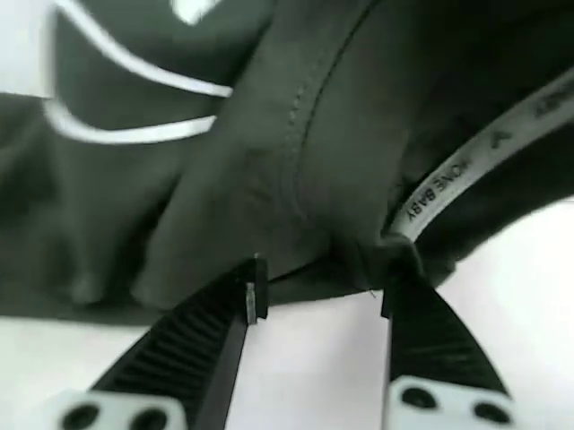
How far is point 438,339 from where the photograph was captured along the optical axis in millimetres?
92

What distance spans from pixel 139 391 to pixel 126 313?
7.3 centimetres

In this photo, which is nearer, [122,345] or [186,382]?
[186,382]

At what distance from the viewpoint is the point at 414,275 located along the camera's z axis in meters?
0.119

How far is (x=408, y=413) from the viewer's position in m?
0.071

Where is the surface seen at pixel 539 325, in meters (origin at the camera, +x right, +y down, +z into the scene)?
(0.091, 0.040, 0.147)

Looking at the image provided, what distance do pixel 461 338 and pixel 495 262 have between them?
0.063 metres

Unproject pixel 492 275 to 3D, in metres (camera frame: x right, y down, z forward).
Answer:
(0.073, 0.021, 0.144)

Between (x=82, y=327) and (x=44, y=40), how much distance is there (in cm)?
10.5

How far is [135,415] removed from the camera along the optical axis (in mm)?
71

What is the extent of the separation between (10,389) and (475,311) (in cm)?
18.7

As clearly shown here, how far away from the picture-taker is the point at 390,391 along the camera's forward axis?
76mm

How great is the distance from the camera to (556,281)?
14.4cm

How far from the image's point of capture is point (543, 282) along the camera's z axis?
14.4cm

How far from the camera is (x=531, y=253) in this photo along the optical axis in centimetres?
14.2

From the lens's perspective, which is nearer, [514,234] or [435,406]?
[435,406]

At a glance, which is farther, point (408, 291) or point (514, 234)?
point (514, 234)
